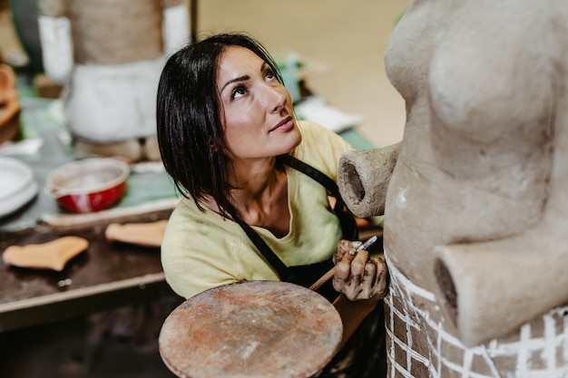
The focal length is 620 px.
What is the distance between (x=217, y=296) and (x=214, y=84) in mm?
458

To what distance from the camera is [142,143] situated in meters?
2.65

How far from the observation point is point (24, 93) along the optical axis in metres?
3.47

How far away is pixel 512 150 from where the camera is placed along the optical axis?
85cm

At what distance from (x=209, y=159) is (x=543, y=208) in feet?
2.34

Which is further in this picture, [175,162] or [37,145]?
[37,145]

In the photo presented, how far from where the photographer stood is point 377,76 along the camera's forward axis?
4.88 m

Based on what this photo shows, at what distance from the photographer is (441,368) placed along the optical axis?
96 cm

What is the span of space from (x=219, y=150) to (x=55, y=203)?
1242mm

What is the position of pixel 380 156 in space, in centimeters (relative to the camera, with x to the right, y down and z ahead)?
(17, -6, 110)

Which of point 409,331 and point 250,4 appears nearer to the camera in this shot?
point 409,331

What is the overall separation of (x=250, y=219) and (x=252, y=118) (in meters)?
0.29

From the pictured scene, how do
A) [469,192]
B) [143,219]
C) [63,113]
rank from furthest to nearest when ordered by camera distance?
[63,113] > [143,219] > [469,192]

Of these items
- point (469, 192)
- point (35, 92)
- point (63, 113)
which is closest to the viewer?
point (469, 192)

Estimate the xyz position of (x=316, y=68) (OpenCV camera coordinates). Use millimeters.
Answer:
(172, -645, 3291)

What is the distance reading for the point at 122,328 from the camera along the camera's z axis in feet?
8.16

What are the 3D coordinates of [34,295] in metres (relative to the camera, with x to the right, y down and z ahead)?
(-0.74, 0.32, 1.83)

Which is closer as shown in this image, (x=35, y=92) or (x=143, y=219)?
(x=143, y=219)

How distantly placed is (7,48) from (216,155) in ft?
13.1

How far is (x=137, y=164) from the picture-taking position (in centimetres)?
264

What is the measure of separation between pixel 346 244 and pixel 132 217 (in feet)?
4.24

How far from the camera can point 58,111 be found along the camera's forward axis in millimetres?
3205

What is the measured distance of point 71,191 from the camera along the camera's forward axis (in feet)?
7.23
